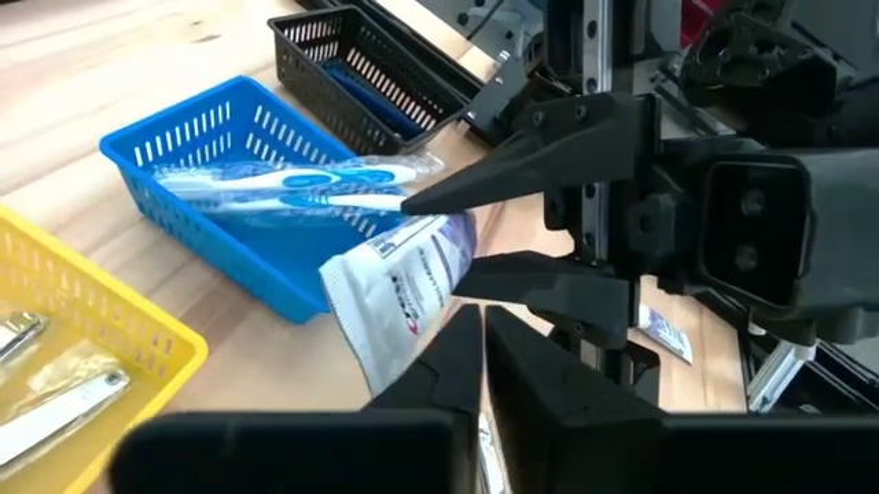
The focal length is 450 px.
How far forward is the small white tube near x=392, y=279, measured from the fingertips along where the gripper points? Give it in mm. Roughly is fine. 11mm.
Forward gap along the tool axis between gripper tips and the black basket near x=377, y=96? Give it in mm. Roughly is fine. 360mm.
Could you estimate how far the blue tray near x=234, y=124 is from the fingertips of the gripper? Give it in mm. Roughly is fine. 285mm.
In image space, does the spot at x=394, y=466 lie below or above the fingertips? Below.
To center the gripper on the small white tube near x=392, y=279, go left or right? Left.
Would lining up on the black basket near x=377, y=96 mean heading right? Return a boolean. False
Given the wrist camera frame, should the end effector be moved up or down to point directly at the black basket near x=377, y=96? Up.
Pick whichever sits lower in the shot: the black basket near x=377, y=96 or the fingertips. The fingertips.
